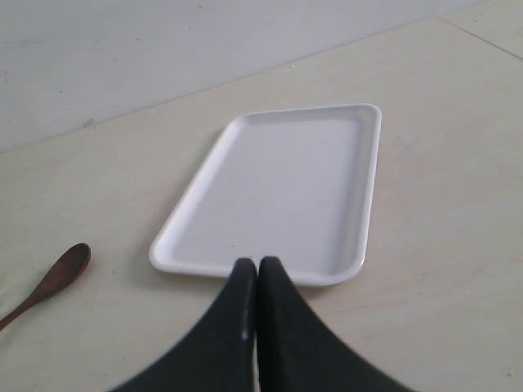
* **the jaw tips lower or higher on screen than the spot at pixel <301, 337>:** higher
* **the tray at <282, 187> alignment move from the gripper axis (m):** right: 0.03, down: 0.08
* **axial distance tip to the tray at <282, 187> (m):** 0.28
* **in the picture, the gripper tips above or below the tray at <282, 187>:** below
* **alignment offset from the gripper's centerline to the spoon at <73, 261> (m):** left: 0.18, down: 0.14
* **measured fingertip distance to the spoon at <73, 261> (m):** 0.33
